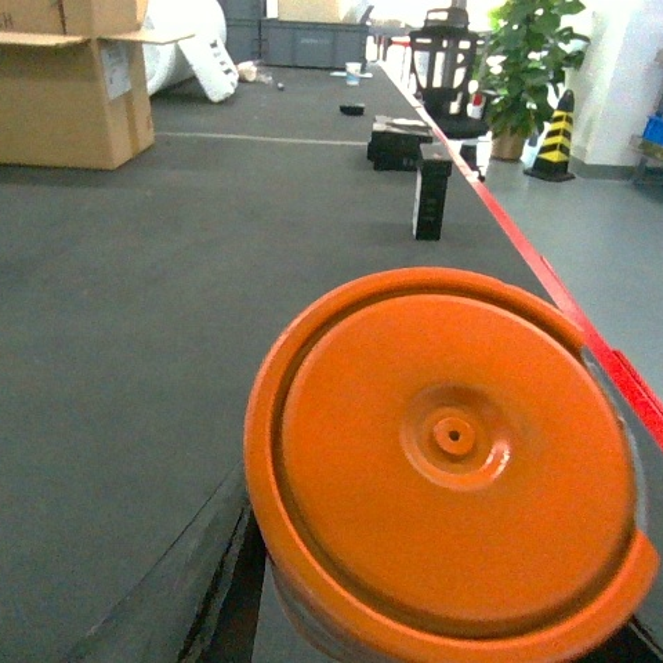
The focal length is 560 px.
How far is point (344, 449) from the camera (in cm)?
6.5
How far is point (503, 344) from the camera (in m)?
0.066
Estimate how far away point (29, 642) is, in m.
0.336
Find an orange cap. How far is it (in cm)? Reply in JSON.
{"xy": [438, 449], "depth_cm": 6.6}
